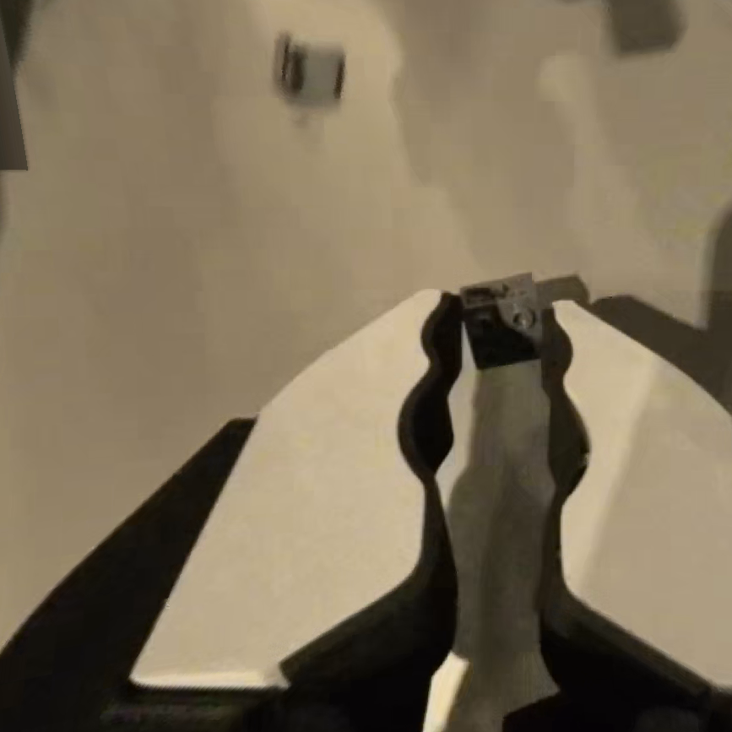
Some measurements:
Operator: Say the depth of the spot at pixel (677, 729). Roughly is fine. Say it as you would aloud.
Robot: five centimetres
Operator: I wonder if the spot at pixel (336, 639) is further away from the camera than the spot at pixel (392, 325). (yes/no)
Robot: no
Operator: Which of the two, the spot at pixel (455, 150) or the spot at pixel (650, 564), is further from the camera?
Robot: the spot at pixel (455, 150)
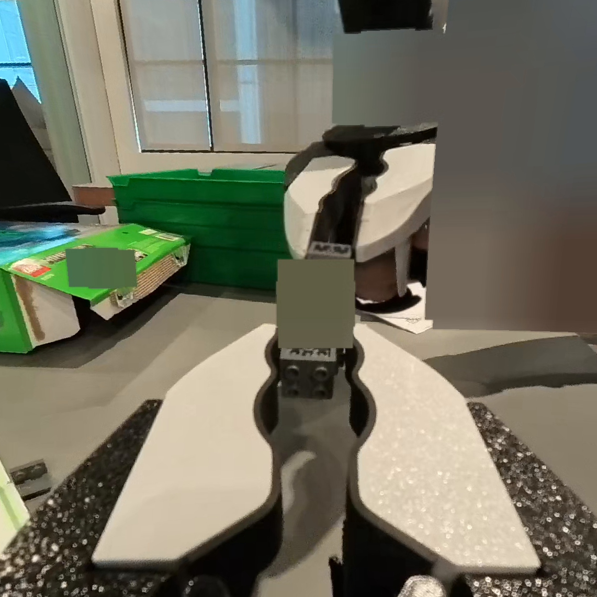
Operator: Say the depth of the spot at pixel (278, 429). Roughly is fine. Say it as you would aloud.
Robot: twenty-seven centimetres
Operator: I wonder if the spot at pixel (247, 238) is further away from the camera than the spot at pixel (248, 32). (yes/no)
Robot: no
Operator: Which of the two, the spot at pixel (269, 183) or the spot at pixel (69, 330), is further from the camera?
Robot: the spot at pixel (269, 183)
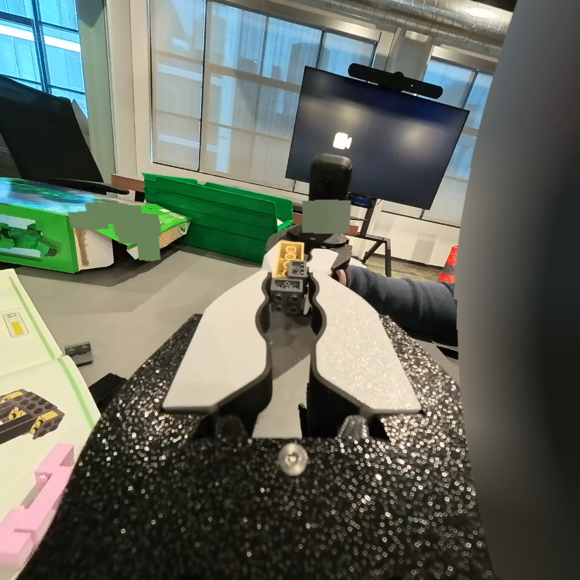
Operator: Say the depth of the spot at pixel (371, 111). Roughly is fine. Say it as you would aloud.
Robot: two hundred forty centimetres
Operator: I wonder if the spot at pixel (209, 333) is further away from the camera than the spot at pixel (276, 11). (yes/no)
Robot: no
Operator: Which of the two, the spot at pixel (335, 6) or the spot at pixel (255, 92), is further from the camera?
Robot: the spot at pixel (255, 92)
